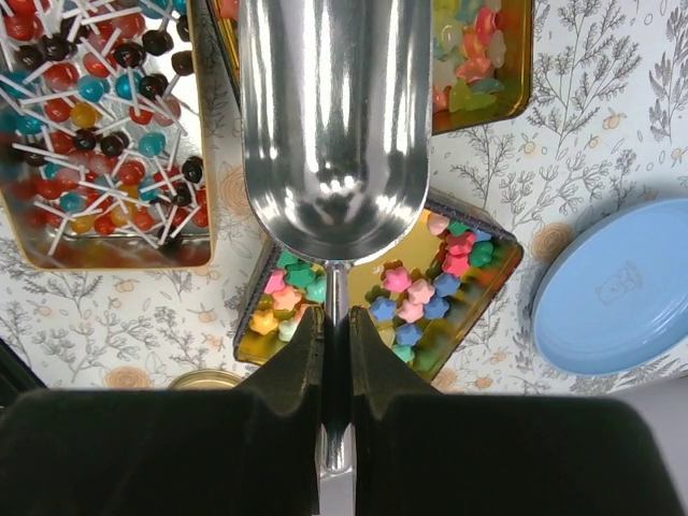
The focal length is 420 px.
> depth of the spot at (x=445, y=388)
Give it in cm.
Looking through the camera, the spot at (x=445, y=388) is about 45.4 centimetres away.
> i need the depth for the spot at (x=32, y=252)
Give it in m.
The camera is separated from the spot at (x=32, y=252) by 0.263 metres.
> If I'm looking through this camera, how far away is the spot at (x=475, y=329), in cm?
The spot at (x=475, y=329) appears at a camera distance of 41.6 centimetres.
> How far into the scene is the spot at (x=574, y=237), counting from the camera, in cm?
The camera is separated from the spot at (x=574, y=237) by 37.8 centimetres.
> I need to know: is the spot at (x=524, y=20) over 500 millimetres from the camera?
No
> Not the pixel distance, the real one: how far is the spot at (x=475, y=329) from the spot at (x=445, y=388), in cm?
From the spot at (x=475, y=329) to the spot at (x=445, y=388) it is 8.2 centimetres.
